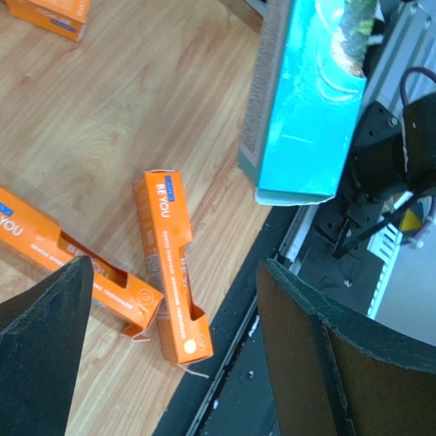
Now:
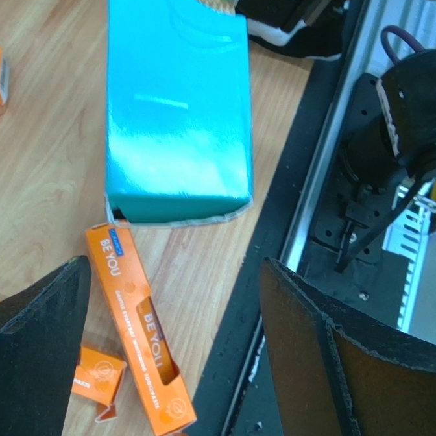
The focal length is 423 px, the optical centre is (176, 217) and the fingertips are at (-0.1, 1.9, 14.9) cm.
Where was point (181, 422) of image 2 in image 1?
[202, 354]
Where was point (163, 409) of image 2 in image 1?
[188, 340]
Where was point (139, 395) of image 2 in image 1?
[166, 326]
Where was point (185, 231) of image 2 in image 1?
[217, 196]
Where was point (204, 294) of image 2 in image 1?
[224, 254]
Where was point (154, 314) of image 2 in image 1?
[185, 260]
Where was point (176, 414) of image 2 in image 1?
[198, 347]
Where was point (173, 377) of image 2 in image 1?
[197, 315]
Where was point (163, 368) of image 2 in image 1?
[189, 307]
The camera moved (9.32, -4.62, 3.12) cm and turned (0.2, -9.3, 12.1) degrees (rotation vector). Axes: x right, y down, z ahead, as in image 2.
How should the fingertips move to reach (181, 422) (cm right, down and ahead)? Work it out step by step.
Match in image 1: (202, 354)
Lens distortion: small
With the camera's turn undone = (202, 354) rotated by (-0.2, 9.3, -12.1) degrees = (301, 344)
Parallax in x = 301 - 181 = 120 px
Pixels from centre = 301 - 176 = 125 px
Depth = (focal length * move right - pixels from centre * move ahead) / parallax = (423 * 9.32 - 125 * 3.12) / 120 = (3942.36 - 390) / 120 = 3552.36 / 120 = 29.6 cm
Right of the camera: about 0.4 cm
Down from the camera: about 14.5 cm
From the fingertips = (right, down, depth) - fingertips = (0.4, 14.5, 29.6) - (-0.1, 1.9, 14.9) = (0.5, 12.6, 14.7) cm
Is that point where the fingertips would close? no
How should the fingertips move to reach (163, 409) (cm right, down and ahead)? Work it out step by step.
Match in image 1: (188, 340)
Lens distortion: small
With the camera's turn undone = (188, 340) rotated by (-0.2, 9.3, -12.1) degrees = (284, 332)
Parallax in x = 284 - 163 = 121 px
Pixels from centre = 284 - 176 = 108 px
Depth = (focal length * move right - pixels from centre * move ahead) / parallax = (423 * 9.32 - 108 * 3.12) / 121 = (3942.36 - 336.96) / 121 = 3605.4 / 121 = 29.8 cm
Right of the camera = (x - centre x) * depth / focal length = (163 - 176) * 29.8 / 423 = -0.9 cm
Down from the camera = (y - centre y) * depth / focal length = (409 - 217) * 29.8 / 423 = 13.5 cm
From the fingertips = (right, down, depth) - fingertips = (-0.9, 13.5, 29.8) - (-0.1, 1.9, 14.9) = (-0.8, 11.6, 14.9) cm
Is that point where the fingertips would close? no
